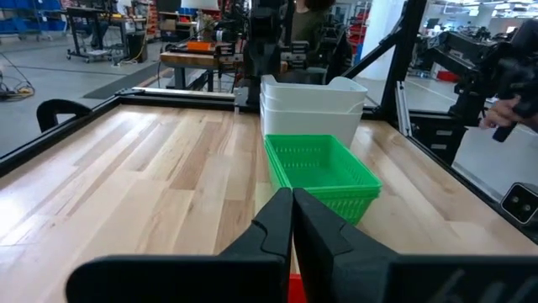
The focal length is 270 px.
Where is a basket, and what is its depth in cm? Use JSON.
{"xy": [314, 165], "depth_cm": 46.4}
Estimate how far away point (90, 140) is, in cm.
53.0
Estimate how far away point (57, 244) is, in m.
0.300
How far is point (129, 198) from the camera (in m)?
0.383
